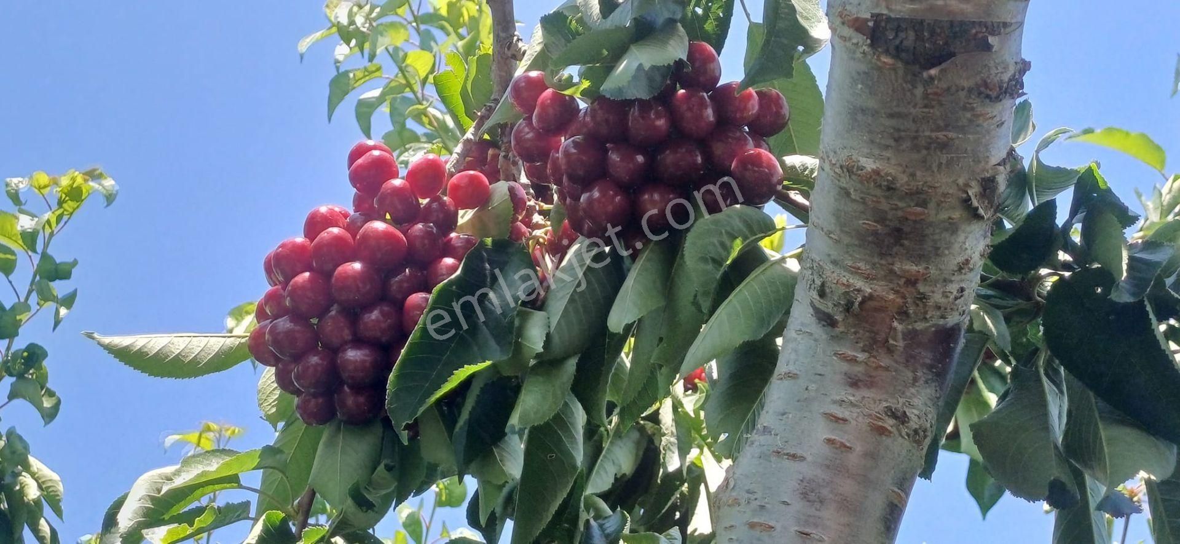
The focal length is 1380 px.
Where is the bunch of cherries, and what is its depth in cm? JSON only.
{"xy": [362, 282], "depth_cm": 75.0}
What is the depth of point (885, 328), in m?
0.604
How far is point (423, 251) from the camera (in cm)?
76.8
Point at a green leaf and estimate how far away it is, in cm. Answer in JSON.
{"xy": [463, 324], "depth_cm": 69.5}
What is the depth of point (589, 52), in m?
0.706
